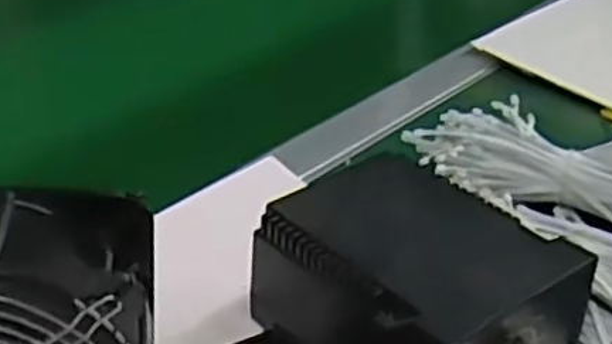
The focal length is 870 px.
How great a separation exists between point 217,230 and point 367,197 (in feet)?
0.45

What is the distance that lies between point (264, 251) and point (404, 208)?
0.08 m

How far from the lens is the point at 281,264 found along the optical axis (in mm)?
475

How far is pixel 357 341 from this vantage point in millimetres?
445

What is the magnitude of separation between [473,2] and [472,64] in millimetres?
1388

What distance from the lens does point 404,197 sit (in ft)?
1.64

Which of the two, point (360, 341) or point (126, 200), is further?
point (360, 341)

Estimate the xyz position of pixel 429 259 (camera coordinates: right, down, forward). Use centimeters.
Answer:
(6.1, 4.4, 44.6)

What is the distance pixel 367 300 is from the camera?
436 mm

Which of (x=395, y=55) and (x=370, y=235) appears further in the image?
(x=395, y=55)

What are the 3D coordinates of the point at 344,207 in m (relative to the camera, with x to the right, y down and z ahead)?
(0.020, 0.019, 0.478)

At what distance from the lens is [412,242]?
1.506ft

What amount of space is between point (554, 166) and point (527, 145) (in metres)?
0.02

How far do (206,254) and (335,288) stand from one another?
0.15m

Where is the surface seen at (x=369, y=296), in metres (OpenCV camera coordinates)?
(0.030, 0.062, 0.435)

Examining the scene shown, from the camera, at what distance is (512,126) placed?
0.62 m

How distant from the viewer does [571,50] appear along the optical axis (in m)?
0.81

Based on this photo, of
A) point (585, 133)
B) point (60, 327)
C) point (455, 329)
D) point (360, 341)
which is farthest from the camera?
point (585, 133)

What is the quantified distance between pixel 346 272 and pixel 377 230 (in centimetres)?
3.4

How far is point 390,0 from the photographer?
147.1 cm

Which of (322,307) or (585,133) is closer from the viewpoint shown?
(322,307)

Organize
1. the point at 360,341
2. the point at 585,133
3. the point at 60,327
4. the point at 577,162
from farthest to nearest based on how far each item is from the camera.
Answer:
the point at 585,133 → the point at 577,162 → the point at 360,341 → the point at 60,327

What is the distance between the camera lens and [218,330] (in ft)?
1.64
